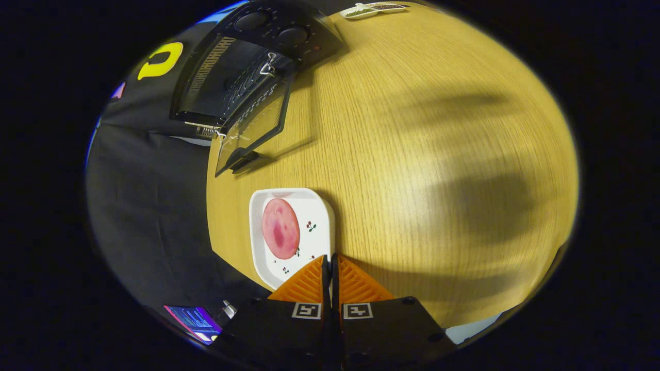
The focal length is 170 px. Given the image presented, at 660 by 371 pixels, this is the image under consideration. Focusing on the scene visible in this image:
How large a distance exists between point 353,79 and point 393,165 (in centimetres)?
10.3

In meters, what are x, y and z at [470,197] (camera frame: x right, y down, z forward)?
(0.084, 0.003, 0.079)

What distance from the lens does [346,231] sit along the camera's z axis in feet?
0.466

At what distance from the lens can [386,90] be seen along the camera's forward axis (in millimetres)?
106

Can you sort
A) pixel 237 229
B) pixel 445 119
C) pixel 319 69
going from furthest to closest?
pixel 237 229 → pixel 319 69 → pixel 445 119

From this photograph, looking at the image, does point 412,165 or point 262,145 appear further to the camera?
point 262,145

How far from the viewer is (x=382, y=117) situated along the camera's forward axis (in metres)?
0.112

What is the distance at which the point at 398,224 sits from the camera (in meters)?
0.112

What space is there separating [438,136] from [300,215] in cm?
15.0

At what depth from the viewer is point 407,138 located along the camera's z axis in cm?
10.3

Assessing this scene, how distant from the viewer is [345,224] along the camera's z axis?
0.467ft

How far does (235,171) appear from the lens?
25.5 centimetres

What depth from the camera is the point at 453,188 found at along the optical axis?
87mm

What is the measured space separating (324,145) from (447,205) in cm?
11.7

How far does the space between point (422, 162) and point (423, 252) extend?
0.072 m

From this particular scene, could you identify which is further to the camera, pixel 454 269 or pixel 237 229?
pixel 237 229

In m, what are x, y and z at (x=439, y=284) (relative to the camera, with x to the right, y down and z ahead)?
(0.079, 0.079, 0.090)

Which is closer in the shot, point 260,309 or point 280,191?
point 260,309

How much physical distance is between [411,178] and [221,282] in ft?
3.517

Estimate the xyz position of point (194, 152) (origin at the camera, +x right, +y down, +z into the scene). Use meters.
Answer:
(-0.856, -0.277, 0.739)

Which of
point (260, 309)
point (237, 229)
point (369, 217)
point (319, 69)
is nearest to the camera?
point (260, 309)

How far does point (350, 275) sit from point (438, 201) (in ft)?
0.273

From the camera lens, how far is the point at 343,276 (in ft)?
0.344
